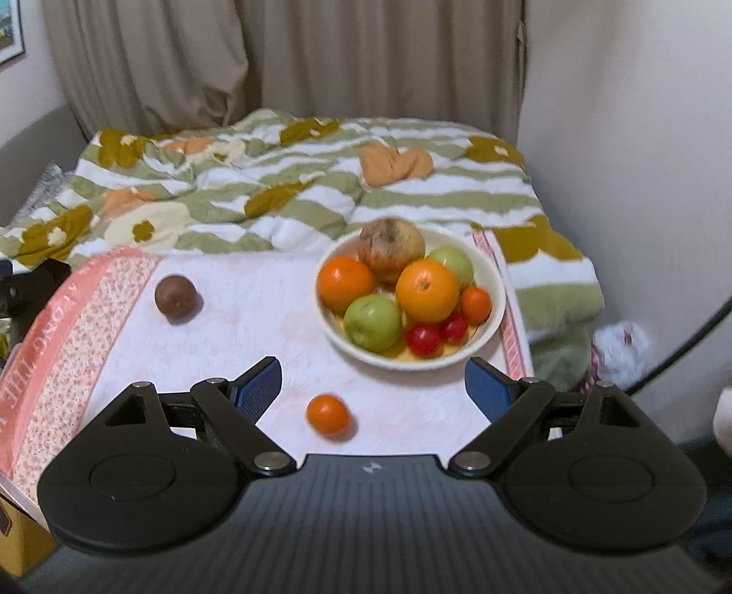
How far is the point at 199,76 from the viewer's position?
1076mm

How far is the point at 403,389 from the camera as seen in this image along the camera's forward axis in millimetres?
301

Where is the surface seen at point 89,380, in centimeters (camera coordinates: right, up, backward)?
(-33.7, -11.7, -29.2)

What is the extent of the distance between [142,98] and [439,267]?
5.141 feet

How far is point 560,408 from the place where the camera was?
0.079 metres

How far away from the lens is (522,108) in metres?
1.126

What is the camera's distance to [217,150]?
1.039m

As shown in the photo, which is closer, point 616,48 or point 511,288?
point 511,288

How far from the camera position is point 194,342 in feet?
1.105

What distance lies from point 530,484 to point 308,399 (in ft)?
0.889

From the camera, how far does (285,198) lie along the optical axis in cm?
80.5

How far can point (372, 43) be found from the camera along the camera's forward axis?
3.631 feet

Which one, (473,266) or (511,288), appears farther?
(511,288)

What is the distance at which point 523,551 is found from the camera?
1.31 inches

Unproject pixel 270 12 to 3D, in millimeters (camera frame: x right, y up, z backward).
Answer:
(-386, 1047, -964)

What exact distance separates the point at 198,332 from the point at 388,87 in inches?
50.75

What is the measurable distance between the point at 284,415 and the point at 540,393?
9.92 inches

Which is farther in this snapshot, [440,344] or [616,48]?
[616,48]

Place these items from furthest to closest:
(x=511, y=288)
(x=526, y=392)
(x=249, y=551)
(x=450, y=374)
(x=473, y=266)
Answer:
1. (x=511, y=288)
2. (x=473, y=266)
3. (x=450, y=374)
4. (x=526, y=392)
5. (x=249, y=551)

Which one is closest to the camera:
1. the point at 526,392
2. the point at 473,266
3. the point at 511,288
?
the point at 526,392

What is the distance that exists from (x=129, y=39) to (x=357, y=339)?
5.261 feet

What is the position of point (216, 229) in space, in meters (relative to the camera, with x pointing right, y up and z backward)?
(-0.380, 0.132, -0.776)

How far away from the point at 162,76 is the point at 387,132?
1.011m
